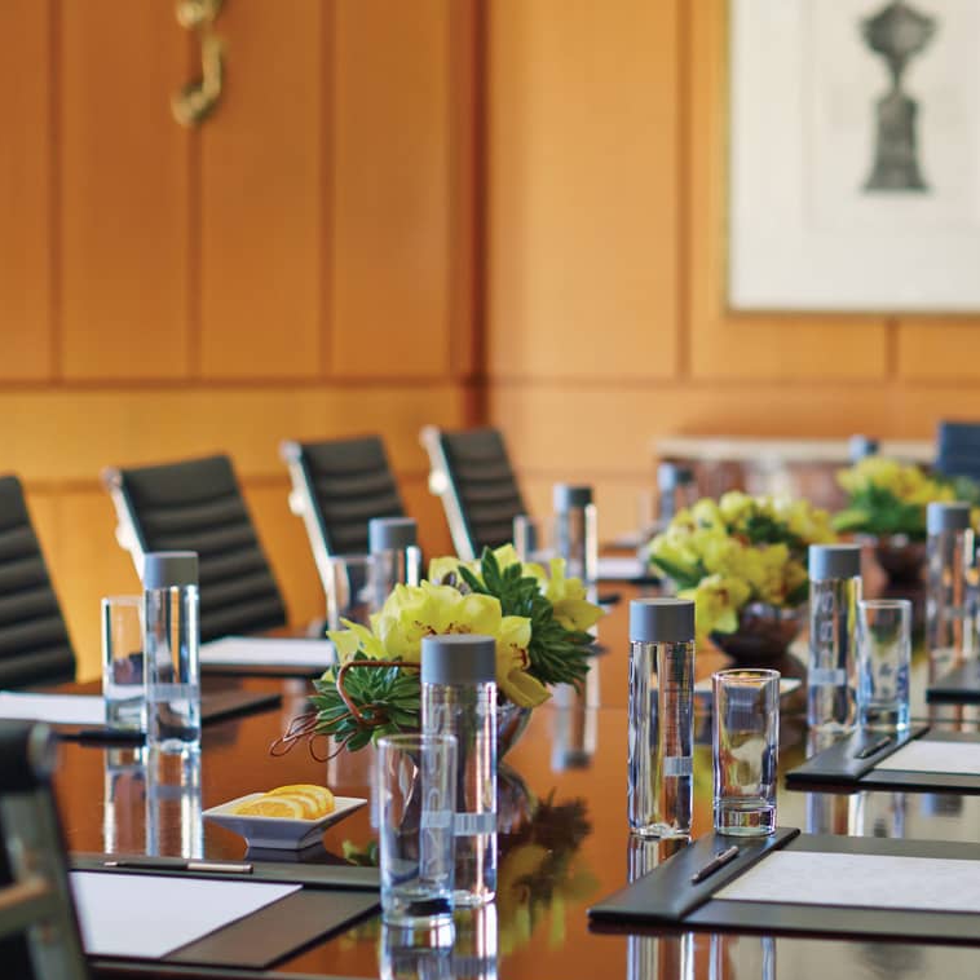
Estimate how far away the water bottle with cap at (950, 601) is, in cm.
377.1
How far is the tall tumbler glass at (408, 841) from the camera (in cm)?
195.6
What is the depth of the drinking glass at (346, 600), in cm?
363.3
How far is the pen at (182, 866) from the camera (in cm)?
214.6
